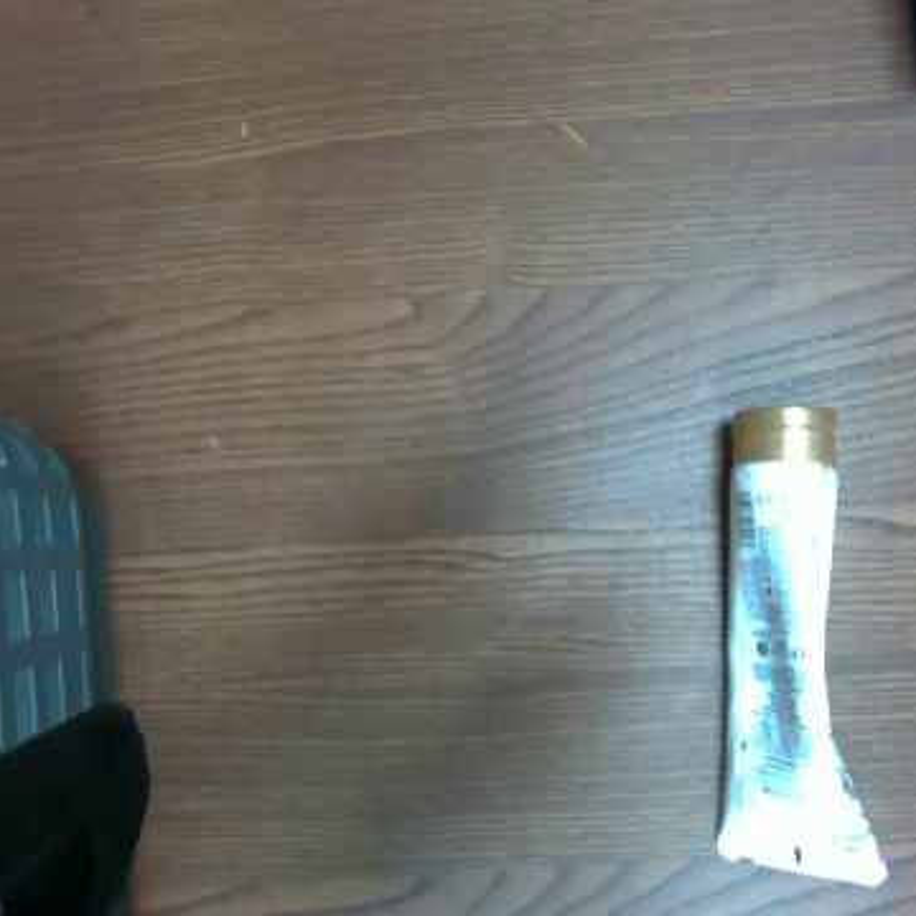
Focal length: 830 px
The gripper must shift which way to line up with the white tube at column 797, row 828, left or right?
Going by the photo, right.
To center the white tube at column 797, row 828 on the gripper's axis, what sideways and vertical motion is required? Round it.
It's 10 centimetres right and 23 centimetres down.
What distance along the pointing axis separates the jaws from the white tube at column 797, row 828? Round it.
About 18 centimetres along the axis.
